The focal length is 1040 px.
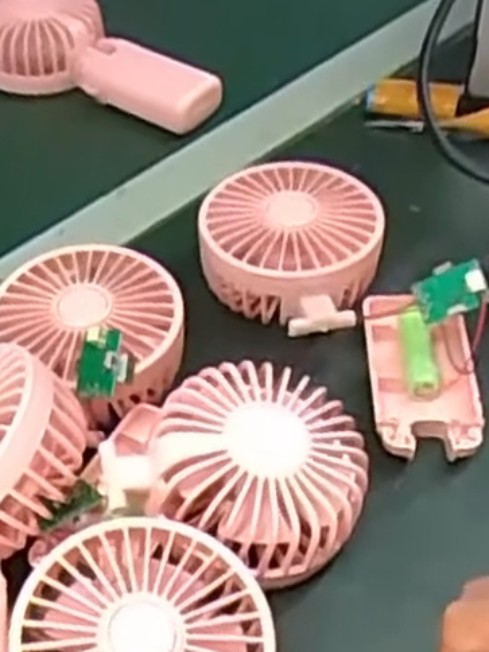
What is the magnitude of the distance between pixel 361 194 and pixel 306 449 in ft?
0.548

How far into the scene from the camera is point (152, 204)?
0.614 meters

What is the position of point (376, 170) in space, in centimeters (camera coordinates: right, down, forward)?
(7.3, -8.7, 59.9)

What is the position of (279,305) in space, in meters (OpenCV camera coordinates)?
(0.016, -0.010, 0.501)

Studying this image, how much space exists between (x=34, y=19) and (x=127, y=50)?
69 mm

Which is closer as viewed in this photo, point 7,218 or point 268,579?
point 268,579

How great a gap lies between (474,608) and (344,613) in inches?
3.02

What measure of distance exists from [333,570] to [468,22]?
0.427 m

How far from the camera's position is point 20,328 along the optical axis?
461 mm

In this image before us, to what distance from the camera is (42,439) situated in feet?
1.248

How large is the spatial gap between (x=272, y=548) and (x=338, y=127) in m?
0.303

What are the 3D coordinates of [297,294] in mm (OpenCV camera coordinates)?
(24, -15, 490)

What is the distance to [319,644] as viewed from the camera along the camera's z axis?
0.397 m

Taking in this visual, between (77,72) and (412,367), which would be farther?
(77,72)

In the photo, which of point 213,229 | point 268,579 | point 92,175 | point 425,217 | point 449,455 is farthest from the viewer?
point 92,175

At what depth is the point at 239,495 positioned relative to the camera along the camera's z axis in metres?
0.390

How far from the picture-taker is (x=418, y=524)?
43.4 cm

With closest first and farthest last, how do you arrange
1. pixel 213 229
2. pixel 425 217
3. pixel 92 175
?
pixel 213 229 → pixel 425 217 → pixel 92 175

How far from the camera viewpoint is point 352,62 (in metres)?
0.683

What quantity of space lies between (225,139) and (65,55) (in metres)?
0.121

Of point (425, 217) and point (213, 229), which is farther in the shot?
point (425, 217)

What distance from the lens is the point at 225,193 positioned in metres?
0.525

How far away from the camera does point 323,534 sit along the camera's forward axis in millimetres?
404
